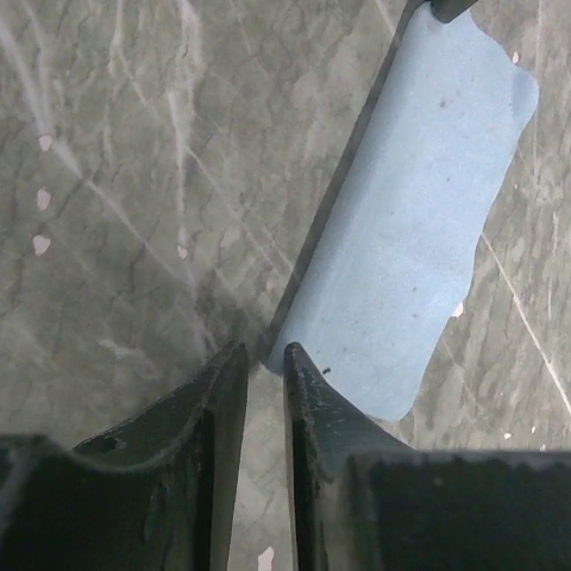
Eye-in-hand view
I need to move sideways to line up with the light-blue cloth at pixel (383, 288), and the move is 4 cm right.
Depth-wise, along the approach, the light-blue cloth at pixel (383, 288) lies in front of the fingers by 3 cm.
